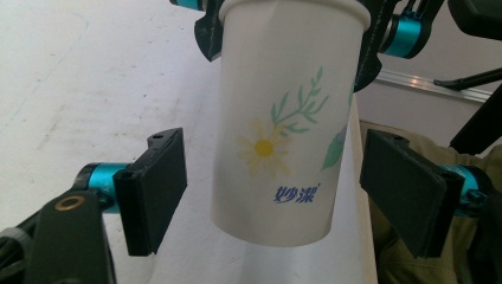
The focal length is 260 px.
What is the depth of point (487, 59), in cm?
116.8
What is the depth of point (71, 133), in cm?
22.0
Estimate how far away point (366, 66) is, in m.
0.100
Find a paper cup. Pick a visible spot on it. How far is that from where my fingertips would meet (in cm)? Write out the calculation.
Where the fingertips would meet: at (273, 158), depth ≈ 11.4 cm
Paper cup: at (291, 38), depth ≈ 7.6 cm
Forward = object depth − fingertip depth = 7.6 − 11.4 = -3.8 cm
Right of the fingertips ≈ 0.2 cm
Down from the fingertips ≈ -3.8 cm
Straight-line distance = √(forward² + right² + down²) = √((-3.8)² + 0.2² + (-3.8)²) = 5.4 cm
